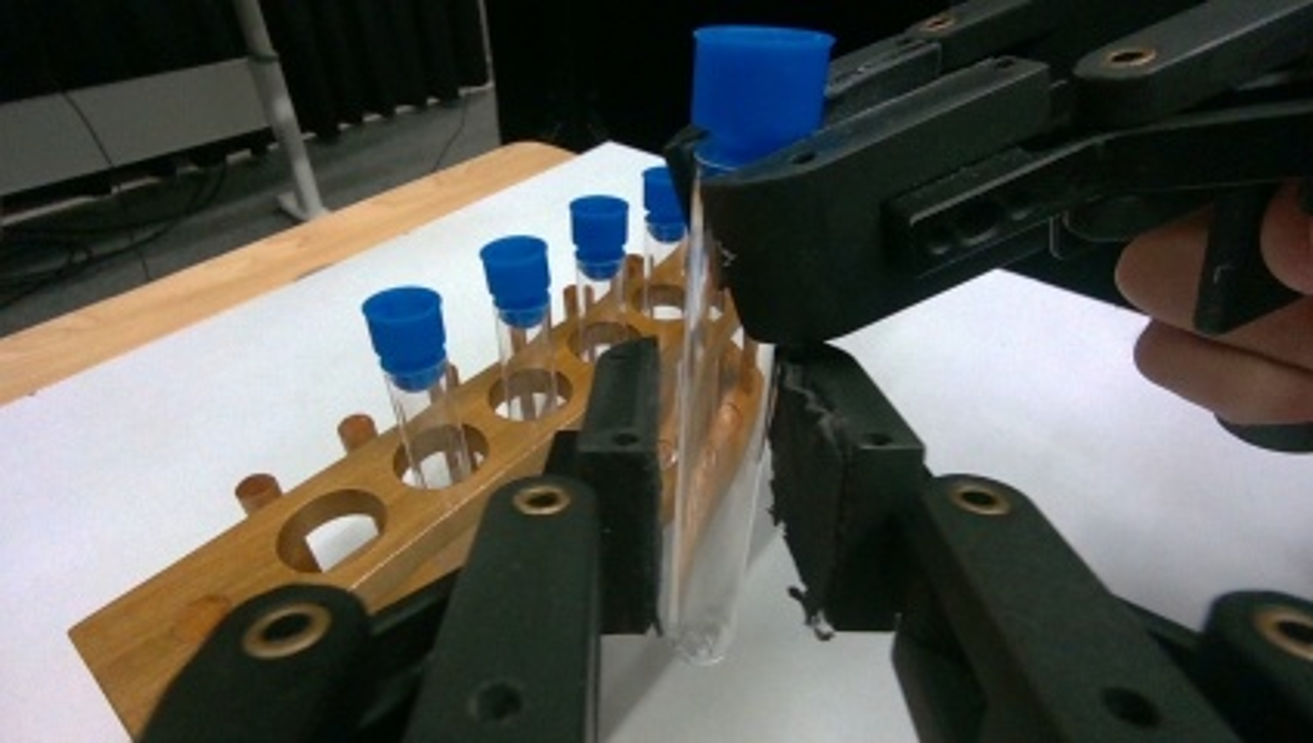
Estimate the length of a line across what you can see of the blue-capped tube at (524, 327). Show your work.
Physical size ≈ 1.3 cm
Endpoints: (495, 331), (548, 325)
Size in the image = √((548 - 495)² + (331 - 325)²) = 53 px
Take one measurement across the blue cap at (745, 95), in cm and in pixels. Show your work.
Physical size ≈ 1.6 cm
Endpoints: (695, 93), (822, 99)
Size in the image = √((822 - 695)² + (99 - 93)²) = 127 px
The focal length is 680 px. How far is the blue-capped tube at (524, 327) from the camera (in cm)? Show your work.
Depth = focal length × physical size / size in the image = 680 × 1.3 / 53 = 16.7 cm
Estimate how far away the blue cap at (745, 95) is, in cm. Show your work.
Depth = focal length × physical size / size in the image = 680 × 1.6 / 127 = 8.6 cm
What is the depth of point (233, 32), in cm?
177.2
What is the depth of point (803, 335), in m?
0.073
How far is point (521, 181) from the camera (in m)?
0.532
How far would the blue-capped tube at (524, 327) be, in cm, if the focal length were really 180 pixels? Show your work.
Depth = focal length × physical size / size in the image = 180 × 1.3 / 53 = 4.4 cm
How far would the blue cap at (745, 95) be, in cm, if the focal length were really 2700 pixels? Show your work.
Depth = focal length × physical size / size in the image = 2700 × 1.6 / 127 = 34.0 cm
